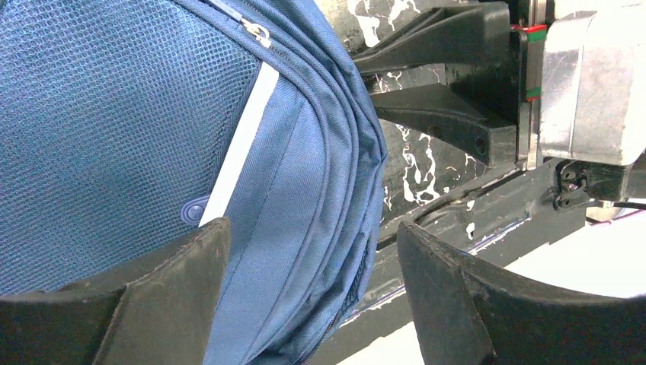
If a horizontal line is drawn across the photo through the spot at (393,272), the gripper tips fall above it.
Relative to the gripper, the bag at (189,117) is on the left.
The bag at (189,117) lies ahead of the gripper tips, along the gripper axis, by 3.8 cm.
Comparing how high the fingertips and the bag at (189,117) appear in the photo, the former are lower.
